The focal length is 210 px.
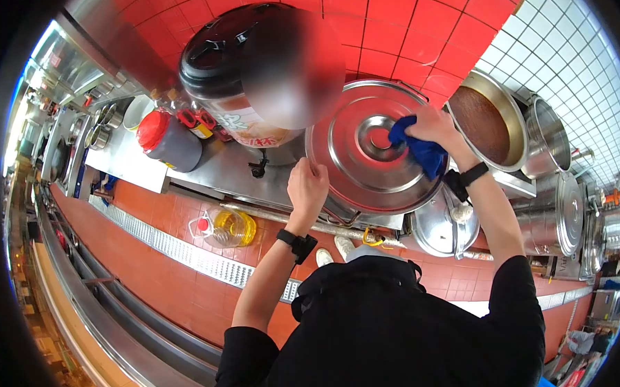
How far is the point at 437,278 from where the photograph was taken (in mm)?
1379

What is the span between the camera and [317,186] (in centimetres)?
43.2

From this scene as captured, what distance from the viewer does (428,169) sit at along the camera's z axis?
44.2cm

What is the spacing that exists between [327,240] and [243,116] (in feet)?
4.009

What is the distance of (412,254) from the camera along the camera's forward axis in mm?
1463

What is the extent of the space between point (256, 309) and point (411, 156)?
0.472 metres

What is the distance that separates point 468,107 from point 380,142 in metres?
0.598

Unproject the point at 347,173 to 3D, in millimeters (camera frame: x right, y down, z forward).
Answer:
(85, -47, 486)

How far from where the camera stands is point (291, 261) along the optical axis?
407mm

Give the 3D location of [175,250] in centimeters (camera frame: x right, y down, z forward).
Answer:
(-122.8, 50.5, 160.0)

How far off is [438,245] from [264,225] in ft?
4.122

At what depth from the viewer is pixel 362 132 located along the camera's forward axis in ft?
1.613

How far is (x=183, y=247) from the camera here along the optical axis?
5.261ft

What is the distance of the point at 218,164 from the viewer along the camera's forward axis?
33.06 inches

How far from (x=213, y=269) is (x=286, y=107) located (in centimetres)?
158.4

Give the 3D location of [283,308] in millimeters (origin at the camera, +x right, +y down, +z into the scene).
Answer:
(-89, 359, 591)

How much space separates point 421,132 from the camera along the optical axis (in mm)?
384

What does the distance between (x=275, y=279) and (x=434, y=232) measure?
0.685m
